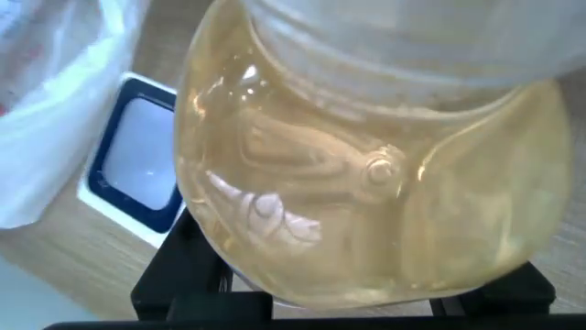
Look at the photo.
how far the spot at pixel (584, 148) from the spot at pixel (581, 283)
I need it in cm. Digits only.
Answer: 8.0
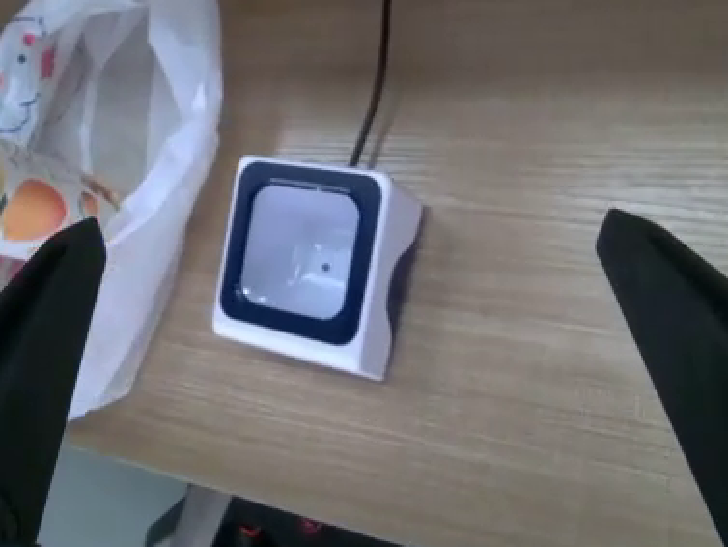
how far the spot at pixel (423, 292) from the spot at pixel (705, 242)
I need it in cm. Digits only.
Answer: 14.0
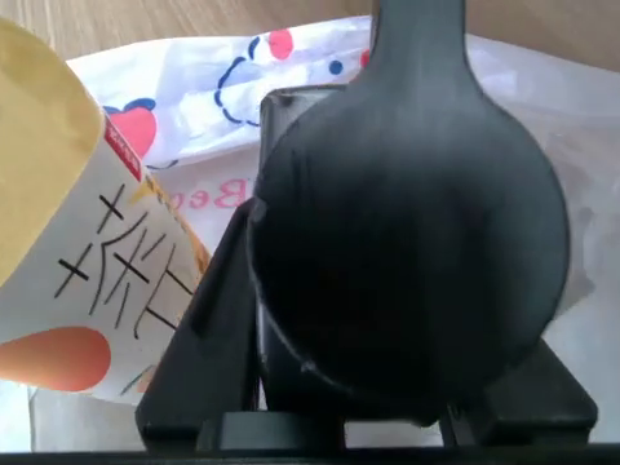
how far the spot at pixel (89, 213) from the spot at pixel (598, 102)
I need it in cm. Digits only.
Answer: 14.4
